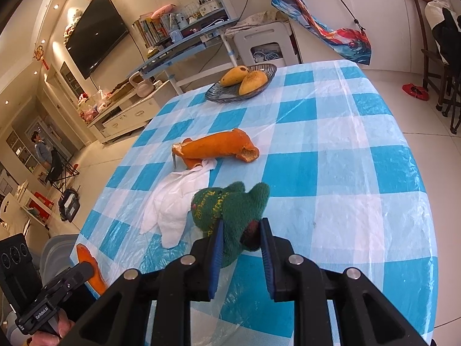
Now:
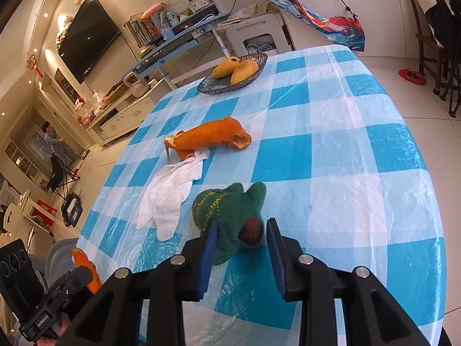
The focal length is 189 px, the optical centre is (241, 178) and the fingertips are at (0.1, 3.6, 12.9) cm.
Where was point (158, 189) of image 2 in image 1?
[164, 196]
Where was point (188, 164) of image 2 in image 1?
[195, 173]
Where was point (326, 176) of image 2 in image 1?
[330, 194]
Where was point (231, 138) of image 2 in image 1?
[239, 151]
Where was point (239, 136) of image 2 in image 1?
[247, 149]
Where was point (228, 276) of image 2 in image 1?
[233, 286]
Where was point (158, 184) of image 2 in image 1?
[164, 190]
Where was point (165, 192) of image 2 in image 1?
[172, 200]
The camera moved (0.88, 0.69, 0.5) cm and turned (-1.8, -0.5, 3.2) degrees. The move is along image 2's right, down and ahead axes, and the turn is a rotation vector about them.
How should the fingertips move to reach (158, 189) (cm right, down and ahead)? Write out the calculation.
In image 1: (164, 196)
Lens distortion: small
Without the rotation = (164, 196) rotated by (1.8, 0.5, -3.2) degrees = (167, 194)
Parallax in x = 167 - 158 = 9 px, too small to triangulate
Estimated depth: about 20.2 cm
Right of the camera: about -9.5 cm
Down from the camera: about 1.3 cm
Offset = (right, down, depth) - fingertips = (-9.5, 1.3, 20.2) - (0.1, 3.6, 12.9) = (-9.6, -2.3, 7.3) cm
Between the fingers? no
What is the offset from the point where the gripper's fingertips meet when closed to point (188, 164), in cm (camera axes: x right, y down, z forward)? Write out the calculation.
In image 1: (195, 173)
Lens distortion: small
Without the rotation = (195, 173) rotated by (1.8, 0.5, -3.2) degrees = (196, 170)
Parallax in x = 196 - 188 = 8 px, too small to triangulate
Estimated depth: about 21.4 cm
Right of the camera: about -6.2 cm
Down from the camera: about -1.7 cm
Offset = (right, down, depth) - fingertips = (-6.2, -1.7, 21.4) - (0.1, 3.6, 12.9) = (-6.3, -5.3, 8.5) cm
Between the fingers? no
